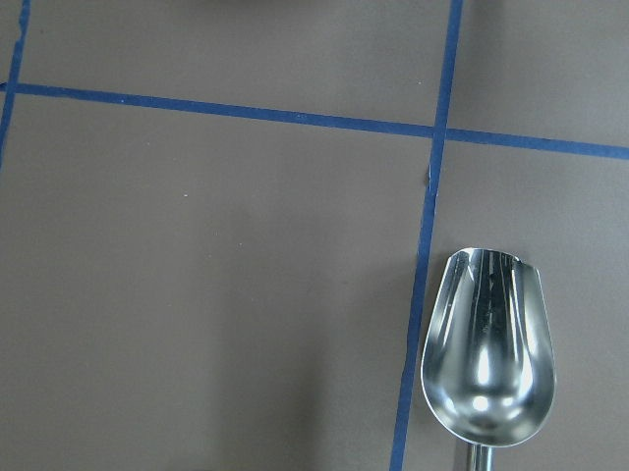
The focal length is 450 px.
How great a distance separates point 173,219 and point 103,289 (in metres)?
0.090

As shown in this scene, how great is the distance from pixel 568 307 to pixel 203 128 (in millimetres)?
348

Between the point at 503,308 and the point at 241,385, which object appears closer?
the point at 503,308

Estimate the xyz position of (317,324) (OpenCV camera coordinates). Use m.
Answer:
(0.002, 0.078, 0.391)

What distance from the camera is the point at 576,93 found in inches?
15.06

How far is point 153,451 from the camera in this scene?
397 mm

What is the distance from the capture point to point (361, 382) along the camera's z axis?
38.5 cm

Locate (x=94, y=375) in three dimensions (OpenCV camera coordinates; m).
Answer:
(-0.197, 0.126, 0.405)

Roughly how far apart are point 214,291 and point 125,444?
15.6cm

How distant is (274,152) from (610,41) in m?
0.301

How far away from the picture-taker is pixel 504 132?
386 millimetres

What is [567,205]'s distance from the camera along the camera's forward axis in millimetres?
378

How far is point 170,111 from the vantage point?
413 millimetres

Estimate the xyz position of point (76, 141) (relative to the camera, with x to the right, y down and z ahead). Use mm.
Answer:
(-221, -85, 419)

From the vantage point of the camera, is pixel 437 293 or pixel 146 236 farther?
pixel 146 236

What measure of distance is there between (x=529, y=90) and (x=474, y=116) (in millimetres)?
51

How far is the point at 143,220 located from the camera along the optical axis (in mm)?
409

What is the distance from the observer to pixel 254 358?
1.292 feet

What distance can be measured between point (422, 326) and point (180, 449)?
0.235m

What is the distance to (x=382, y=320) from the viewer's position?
38.6 cm

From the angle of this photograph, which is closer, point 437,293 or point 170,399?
point 437,293
